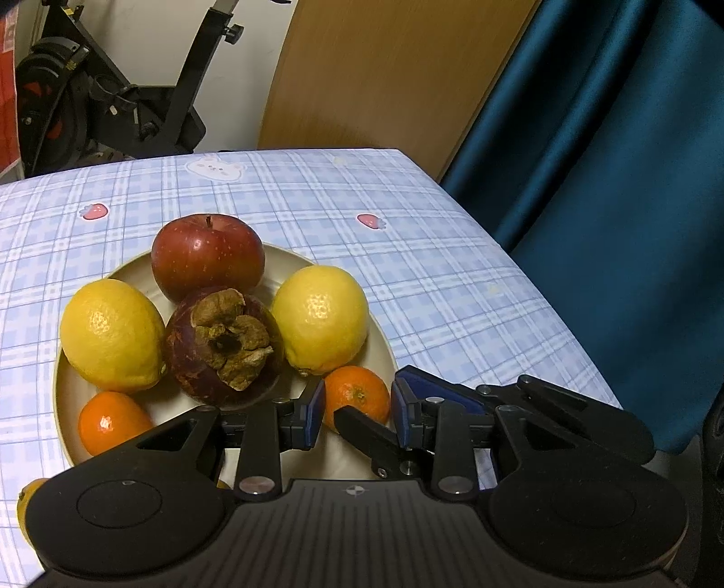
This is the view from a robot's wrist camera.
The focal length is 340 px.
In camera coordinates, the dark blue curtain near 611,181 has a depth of 32.7 centimetres.
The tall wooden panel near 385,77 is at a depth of 41.5 centimetres.
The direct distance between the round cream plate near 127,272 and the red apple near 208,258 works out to 7.2 centimetres.
